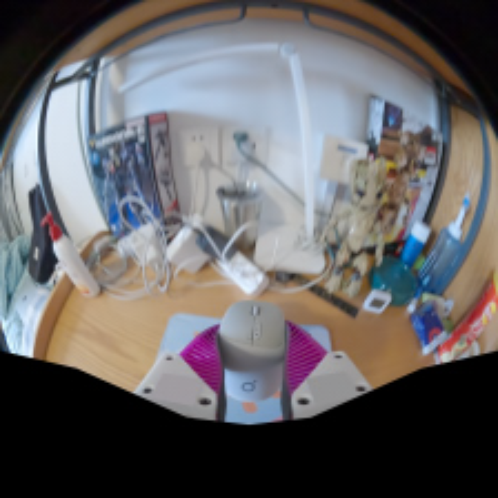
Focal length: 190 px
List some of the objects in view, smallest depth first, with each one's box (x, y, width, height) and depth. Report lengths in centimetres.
1. light blue mouse pad: [158, 313, 173, 112], 27.6 cm
2. small white digital thermometer: [362, 289, 29, 24], 27.9 cm
3. model kit box: [89, 113, 91, 125], 29.9 cm
4. groot figurine: [322, 158, 65, 138], 29.9 cm
5. white power strip: [218, 251, 51, 47], 32.0 cm
6. metal cup: [216, 182, 46, 69], 33.3 cm
7. white desk lamp: [118, 42, 207, 231], 39.2 cm

